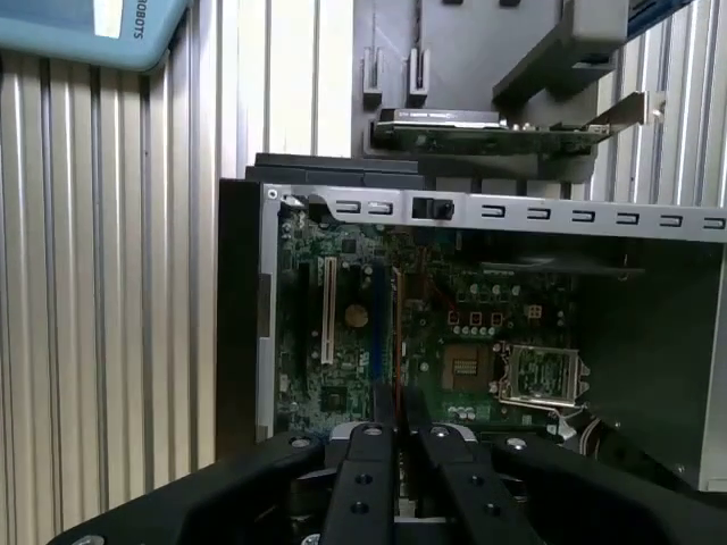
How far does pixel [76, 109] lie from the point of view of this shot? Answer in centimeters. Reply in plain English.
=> The depth of pixel [76, 109] is 36.2 cm.
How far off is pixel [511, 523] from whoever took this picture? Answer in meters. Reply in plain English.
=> The depth of pixel [511, 523] is 0.074 m.
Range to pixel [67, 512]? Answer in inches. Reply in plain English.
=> In camera coordinates, pixel [67, 512] has a depth of 15.8 in.
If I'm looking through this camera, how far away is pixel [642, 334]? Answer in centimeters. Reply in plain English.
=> In camera coordinates, pixel [642, 334] has a depth of 29.8 cm.
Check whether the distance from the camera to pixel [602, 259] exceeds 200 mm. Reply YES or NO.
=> YES
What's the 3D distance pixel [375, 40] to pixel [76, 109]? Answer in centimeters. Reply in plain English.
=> As the crow flies, pixel [375, 40] to pixel [76, 109] is 24.9 cm.
